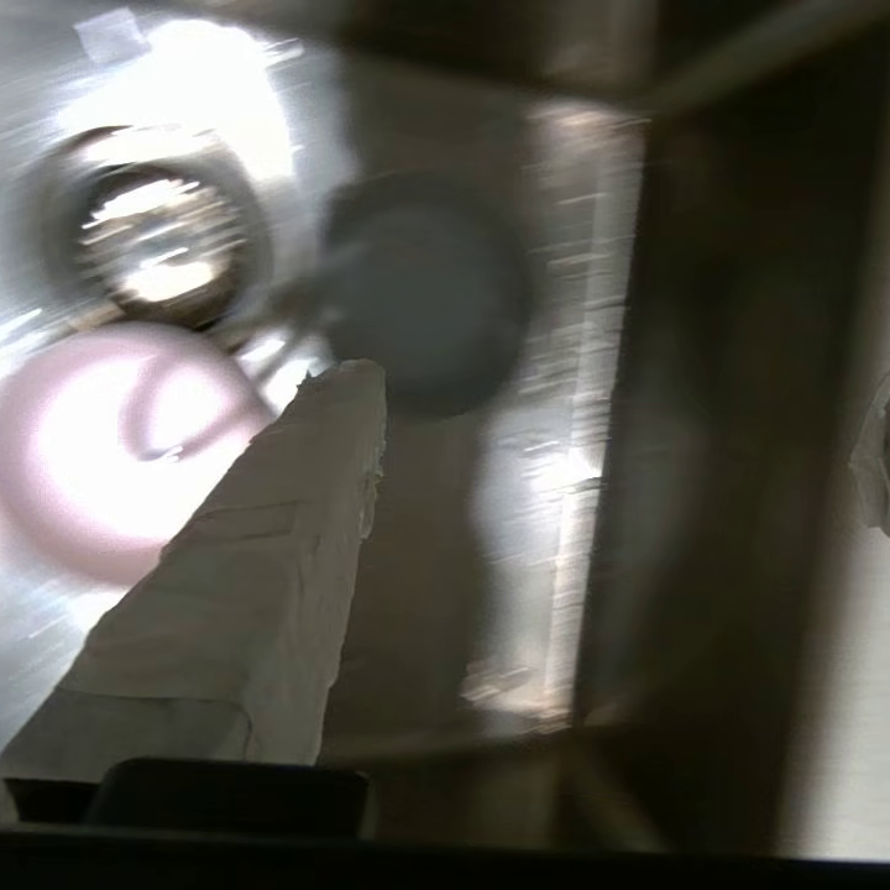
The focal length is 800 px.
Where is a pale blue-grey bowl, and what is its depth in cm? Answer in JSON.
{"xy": [423, 291], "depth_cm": 40.8}
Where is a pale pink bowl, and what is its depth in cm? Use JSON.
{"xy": [114, 445], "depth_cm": 37.2}
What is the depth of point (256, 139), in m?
0.370
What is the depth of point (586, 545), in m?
0.461
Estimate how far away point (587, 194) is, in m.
0.418
